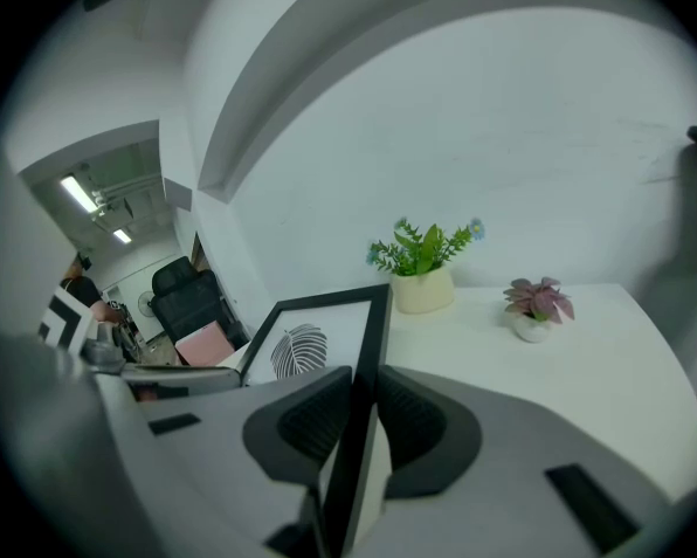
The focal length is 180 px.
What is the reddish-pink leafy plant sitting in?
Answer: A small white pot.
In this image, is the cream pot near (423, 294) over 20 cm away from the camera? Return a boolean.
Answer: true
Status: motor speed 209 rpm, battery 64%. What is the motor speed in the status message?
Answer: 209 rpm
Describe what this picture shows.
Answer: A gripper with black fingertips is holding a black-framed leaf print beside a white table with two potted plants, with an office chair and a person in the background.
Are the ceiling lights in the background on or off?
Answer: They are on.
